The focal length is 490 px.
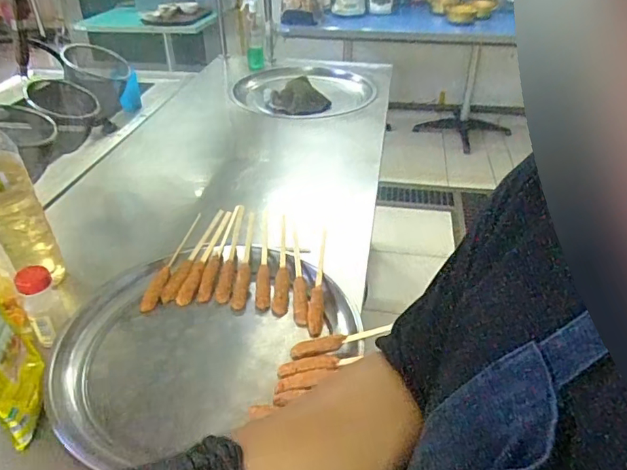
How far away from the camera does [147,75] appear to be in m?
1.77

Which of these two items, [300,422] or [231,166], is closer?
[300,422]

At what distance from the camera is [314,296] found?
31.05 inches

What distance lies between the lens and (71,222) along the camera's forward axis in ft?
3.60

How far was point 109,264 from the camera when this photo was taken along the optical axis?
1157 mm

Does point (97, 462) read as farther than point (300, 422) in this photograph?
Yes

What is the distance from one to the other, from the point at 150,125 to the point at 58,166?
354 millimetres

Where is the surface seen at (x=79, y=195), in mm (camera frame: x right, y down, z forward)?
(-529, -88, 1104)

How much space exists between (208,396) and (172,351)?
10.5cm

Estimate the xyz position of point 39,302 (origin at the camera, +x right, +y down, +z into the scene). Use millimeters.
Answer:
(-402, 99, 718)

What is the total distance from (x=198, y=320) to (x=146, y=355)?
0.340ft

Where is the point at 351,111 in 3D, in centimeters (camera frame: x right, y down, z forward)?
(12.3, -40.1, 158.7)

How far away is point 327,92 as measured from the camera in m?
1.73

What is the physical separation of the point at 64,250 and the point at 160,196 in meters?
0.25

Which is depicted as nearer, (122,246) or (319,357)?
(319,357)

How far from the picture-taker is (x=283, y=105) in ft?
5.30

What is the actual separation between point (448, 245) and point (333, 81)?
1102 millimetres

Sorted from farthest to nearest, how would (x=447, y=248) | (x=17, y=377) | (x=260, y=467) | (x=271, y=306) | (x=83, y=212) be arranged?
(x=447, y=248)
(x=83, y=212)
(x=271, y=306)
(x=17, y=377)
(x=260, y=467)

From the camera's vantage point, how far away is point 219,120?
62.77 inches

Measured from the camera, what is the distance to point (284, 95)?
5.473 feet

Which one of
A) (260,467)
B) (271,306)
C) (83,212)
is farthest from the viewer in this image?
(83,212)

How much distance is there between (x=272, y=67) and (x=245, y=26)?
182 millimetres

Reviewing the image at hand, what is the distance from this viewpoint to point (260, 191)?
4.392 feet
